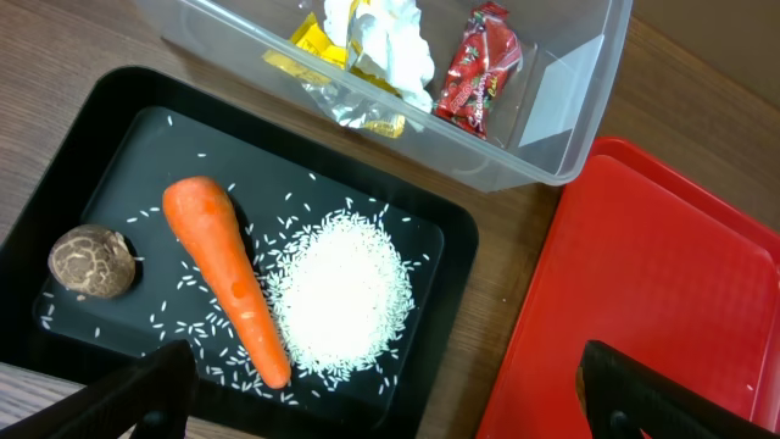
(1) Shifting my gaze from the carrot to the red wrapper in this shot, do my eyes move right or left?
Solution: Right.
(2) If we cropped this photo down to only its right half, would the carrot still be in it?
Solution: No.
(3) If this picture were rotated 90 degrees counterclockwise, which of the red wrapper or the carrot would be further left?
Solution: The red wrapper.
(4) If you crop this photo a little at a time from the bottom edge, which of the red wrapper or the carrot gets cut off first?
Solution: The carrot.
